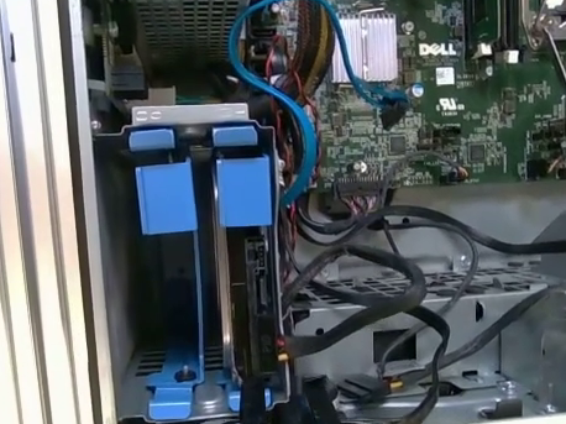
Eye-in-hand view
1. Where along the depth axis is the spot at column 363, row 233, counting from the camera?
34.7 cm
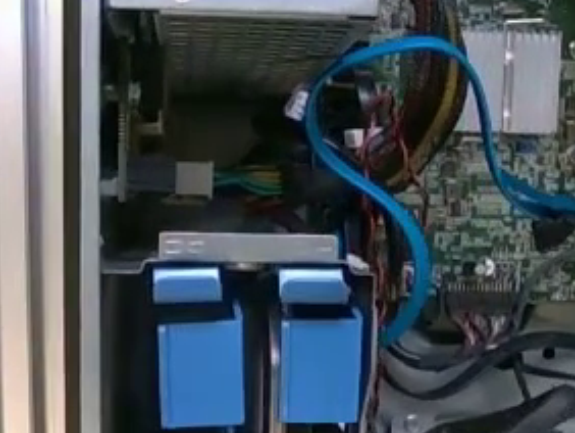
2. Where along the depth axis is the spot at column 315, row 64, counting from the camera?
24.9 cm
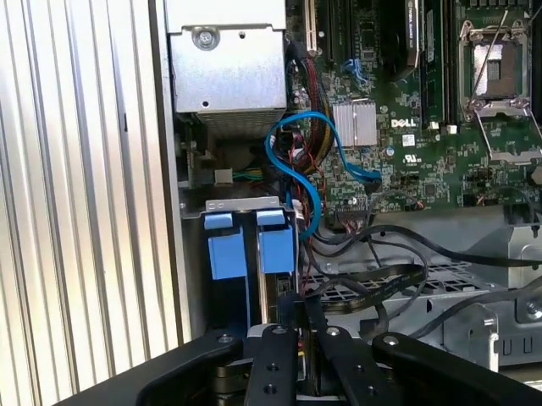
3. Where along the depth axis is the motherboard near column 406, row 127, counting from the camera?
34.7 cm
